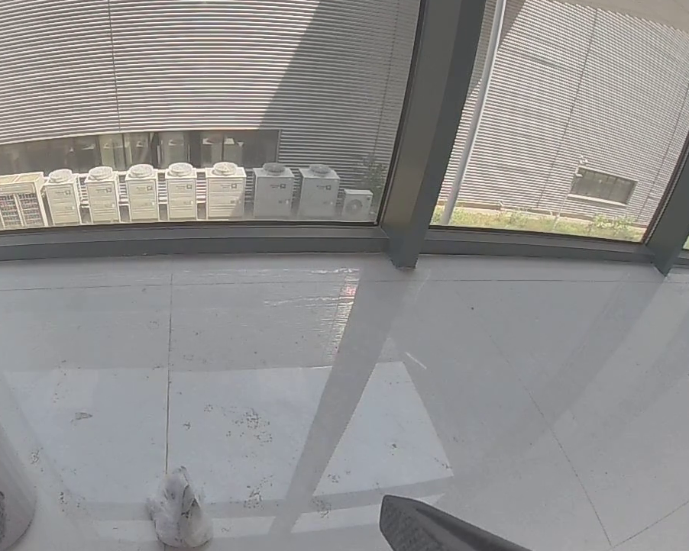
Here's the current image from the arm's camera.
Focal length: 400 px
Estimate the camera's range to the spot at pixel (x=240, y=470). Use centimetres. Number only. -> 58.5
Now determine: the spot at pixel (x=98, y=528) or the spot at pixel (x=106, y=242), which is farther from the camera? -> spot at pixel (x=106, y=242)
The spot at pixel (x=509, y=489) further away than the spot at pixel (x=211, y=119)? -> No
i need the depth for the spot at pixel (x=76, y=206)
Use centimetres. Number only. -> 92.5
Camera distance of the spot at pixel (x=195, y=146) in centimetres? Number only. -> 97.2
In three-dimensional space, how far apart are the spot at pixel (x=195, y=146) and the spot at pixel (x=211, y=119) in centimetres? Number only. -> 8.6
